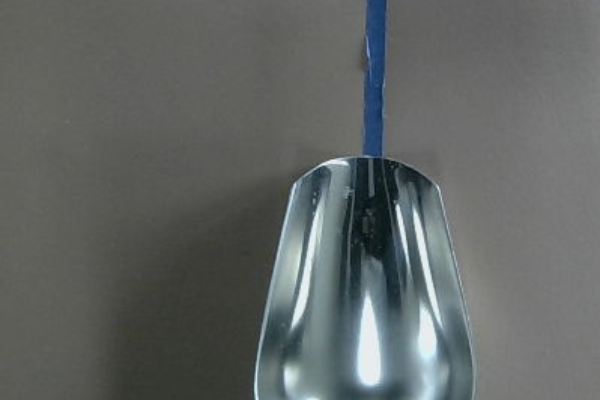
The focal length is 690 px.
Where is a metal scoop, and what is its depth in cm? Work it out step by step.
Location: (364, 358)
Endpoints: (265, 315), (466, 315)
Size in the image = 466 - 265 = 201 px
True size ≈ 9.2 cm
Distance = focal length × true size / size in the image = 690 × 9.2 / 201 = 31.6 cm
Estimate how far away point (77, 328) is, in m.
0.343
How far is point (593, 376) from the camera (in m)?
0.347
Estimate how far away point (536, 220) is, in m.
0.348
